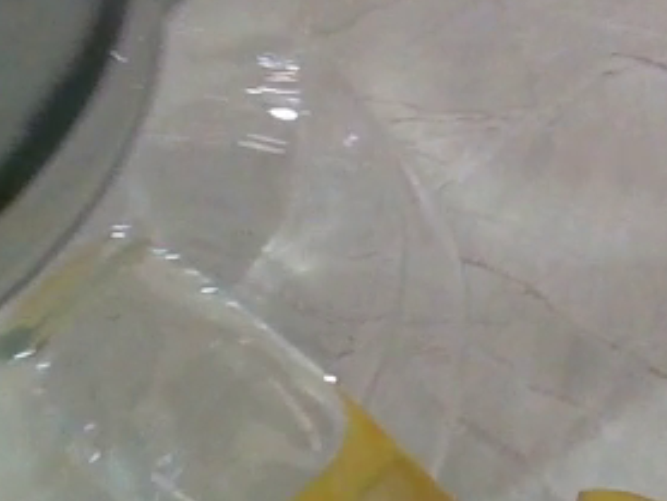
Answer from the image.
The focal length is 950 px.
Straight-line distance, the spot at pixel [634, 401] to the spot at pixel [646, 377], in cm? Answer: 0.4 centimetres.
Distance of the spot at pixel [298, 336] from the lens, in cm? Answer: 15.9 centimetres.
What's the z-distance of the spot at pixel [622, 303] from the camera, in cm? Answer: 14.7 centimetres.
